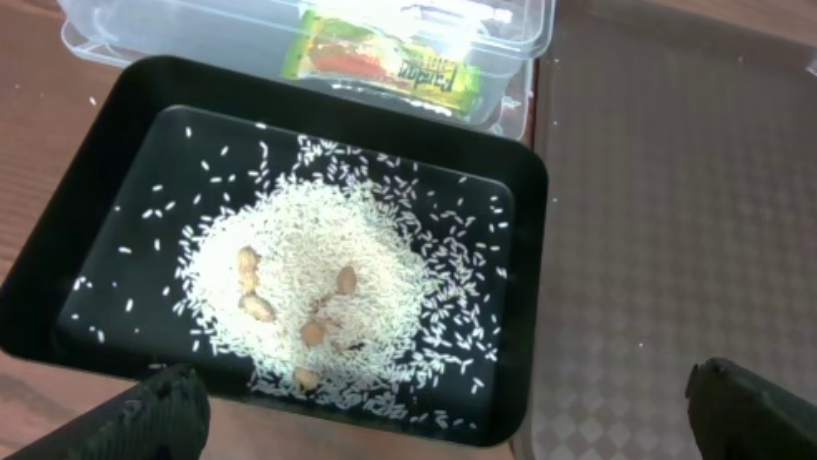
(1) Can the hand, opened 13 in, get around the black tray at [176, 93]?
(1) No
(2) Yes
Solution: 2
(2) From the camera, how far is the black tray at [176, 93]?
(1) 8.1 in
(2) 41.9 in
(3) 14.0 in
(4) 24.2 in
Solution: 3
